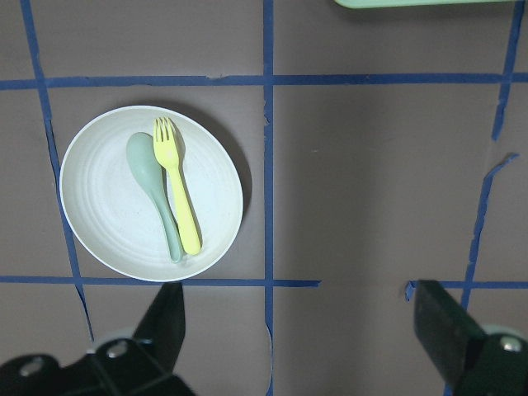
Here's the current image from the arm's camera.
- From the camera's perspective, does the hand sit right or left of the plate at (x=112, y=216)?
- Right
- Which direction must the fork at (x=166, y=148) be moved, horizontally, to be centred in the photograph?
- Right
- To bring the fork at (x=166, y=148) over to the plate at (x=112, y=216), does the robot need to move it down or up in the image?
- Down
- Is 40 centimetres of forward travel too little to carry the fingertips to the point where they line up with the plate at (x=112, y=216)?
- No
